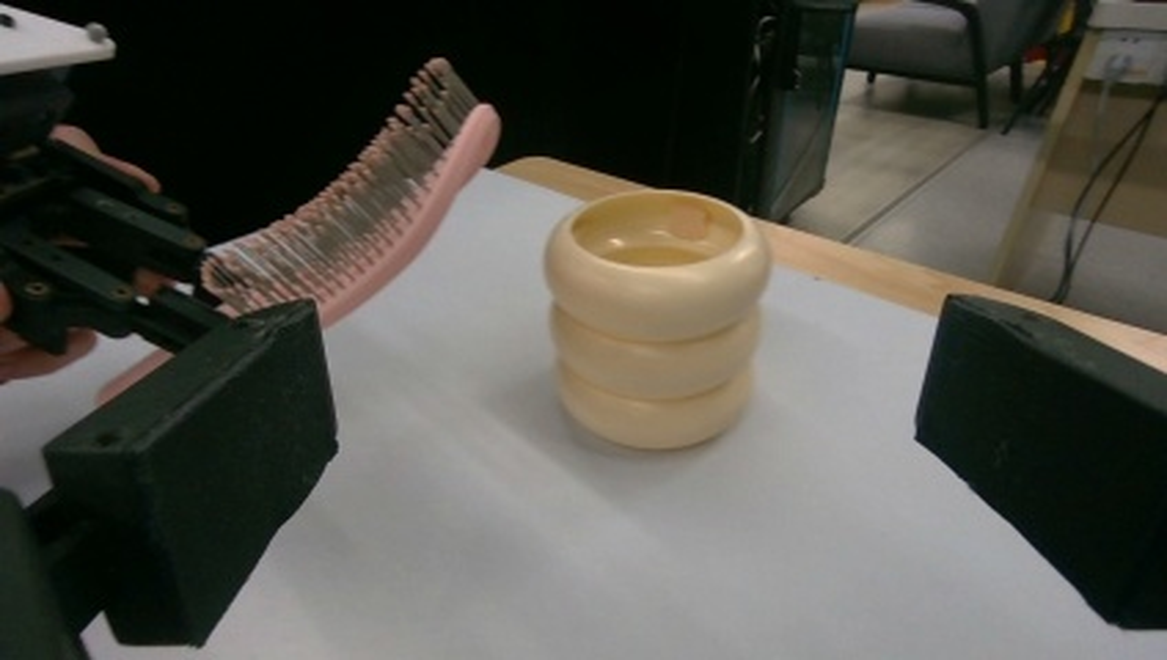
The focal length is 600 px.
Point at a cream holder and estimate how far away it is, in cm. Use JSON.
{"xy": [670, 367], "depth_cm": 25.6}
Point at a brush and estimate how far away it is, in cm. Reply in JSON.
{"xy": [334, 251], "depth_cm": 20.7}
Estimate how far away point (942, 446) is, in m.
0.09
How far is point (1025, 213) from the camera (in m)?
1.28
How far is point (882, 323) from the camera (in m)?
0.37
